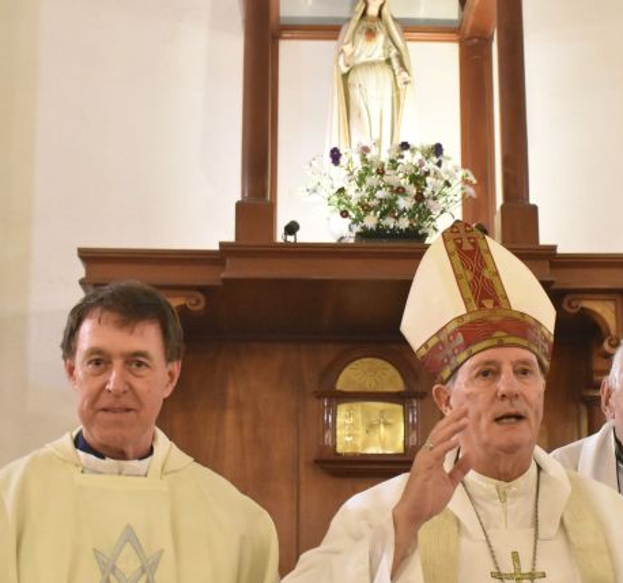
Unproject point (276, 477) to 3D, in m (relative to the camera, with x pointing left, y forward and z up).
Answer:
(0.16, 5.75, -0.84)

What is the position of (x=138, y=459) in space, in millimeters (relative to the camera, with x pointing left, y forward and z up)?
(480, 3508, -464)

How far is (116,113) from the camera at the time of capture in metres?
6.45

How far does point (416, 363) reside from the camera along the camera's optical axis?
19.1ft

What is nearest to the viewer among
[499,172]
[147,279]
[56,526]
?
[56,526]

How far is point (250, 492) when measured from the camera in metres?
5.73

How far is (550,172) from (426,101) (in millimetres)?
737

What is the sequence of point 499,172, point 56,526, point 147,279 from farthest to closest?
point 499,172
point 147,279
point 56,526

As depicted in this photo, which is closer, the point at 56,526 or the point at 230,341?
the point at 56,526

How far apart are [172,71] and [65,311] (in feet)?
4.44

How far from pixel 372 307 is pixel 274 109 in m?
1.52

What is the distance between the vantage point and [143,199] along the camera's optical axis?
6.37 metres

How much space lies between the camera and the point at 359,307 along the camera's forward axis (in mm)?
5436

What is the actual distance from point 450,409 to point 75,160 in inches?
138

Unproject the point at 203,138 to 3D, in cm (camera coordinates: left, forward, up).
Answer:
(55, 648, 78)

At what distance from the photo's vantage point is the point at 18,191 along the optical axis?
249 inches

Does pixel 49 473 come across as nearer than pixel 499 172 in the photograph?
Yes

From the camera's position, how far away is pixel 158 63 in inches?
258

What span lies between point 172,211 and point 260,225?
1166 millimetres

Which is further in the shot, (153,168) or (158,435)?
(153,168)

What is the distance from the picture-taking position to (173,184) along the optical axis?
6403mm

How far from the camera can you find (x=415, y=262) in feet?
16.9

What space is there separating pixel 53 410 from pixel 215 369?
861 mm
